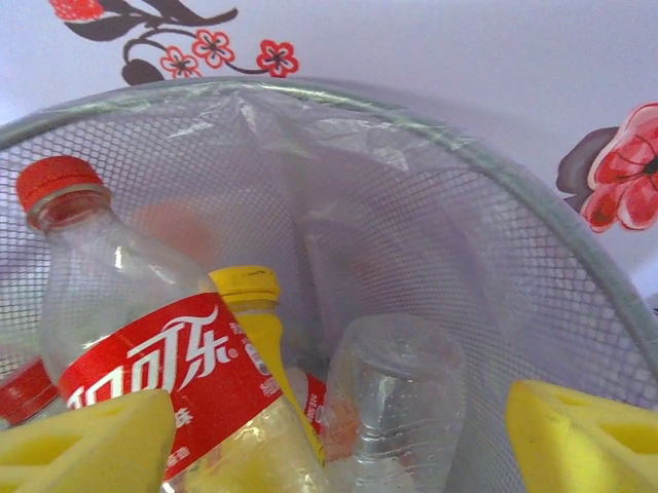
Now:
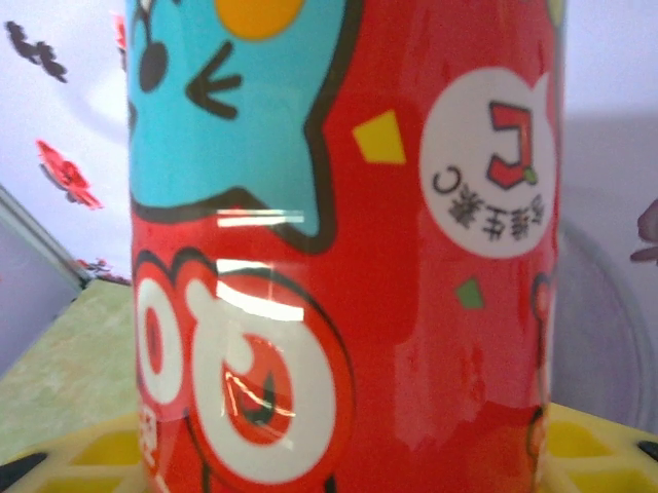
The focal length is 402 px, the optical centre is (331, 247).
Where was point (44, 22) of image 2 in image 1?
out of view
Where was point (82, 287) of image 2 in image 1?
out of view
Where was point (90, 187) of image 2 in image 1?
out of view
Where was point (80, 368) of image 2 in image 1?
out of view
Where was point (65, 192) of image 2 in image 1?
out of view
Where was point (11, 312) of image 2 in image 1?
out of view
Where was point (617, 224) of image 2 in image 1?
[535, 168]
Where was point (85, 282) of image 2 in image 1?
out of view
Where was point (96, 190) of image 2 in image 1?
out of view
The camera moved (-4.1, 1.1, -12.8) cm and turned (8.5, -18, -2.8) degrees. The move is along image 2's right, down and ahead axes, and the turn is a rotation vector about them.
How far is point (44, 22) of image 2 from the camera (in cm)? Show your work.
Same point in image 1: out of view, so can't triangulate
Depth ≈ 38.3 cm
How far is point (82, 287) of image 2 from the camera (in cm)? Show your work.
Same point in image 1: out of view, so can't triangulate
Depth ≈ 80.7 cm
